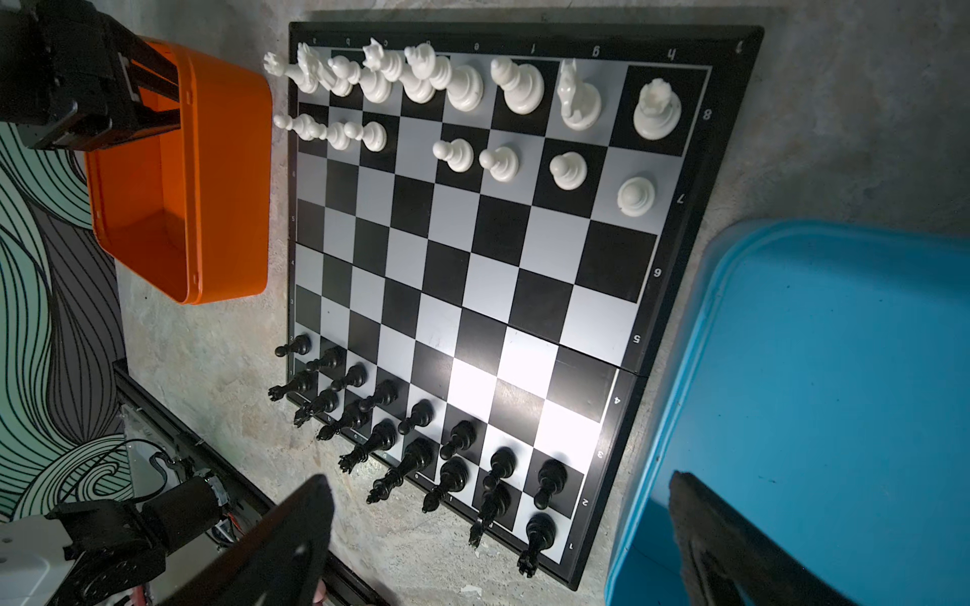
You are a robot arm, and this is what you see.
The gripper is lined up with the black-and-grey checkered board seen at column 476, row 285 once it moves 1.1 centimeters left and 0.3 centimeters up.
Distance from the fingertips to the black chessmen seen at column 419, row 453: 16.1 centimeters.
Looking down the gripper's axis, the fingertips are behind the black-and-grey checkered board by 12.3 centimeters.
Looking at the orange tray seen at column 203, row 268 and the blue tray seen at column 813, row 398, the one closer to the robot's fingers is the blue tray.
